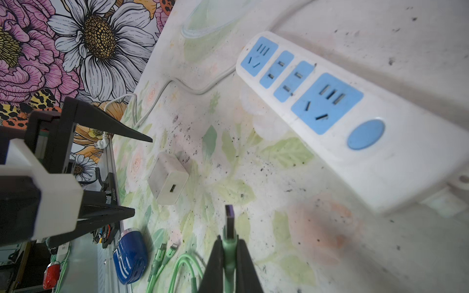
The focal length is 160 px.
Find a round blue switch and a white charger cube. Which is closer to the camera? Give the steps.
Round blue switch: pixel (367, 133), depth ~ 10.0 cm
White charger cube: pixel (168, 177), depth ~ 22.6 cm
Compare the depths: 10.0 < 22.6
Answer: round blue switch
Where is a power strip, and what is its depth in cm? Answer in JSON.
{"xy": [393, 150], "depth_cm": 9.1}
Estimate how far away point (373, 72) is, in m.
0.130
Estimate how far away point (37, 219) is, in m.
0.109
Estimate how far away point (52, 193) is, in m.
0.112
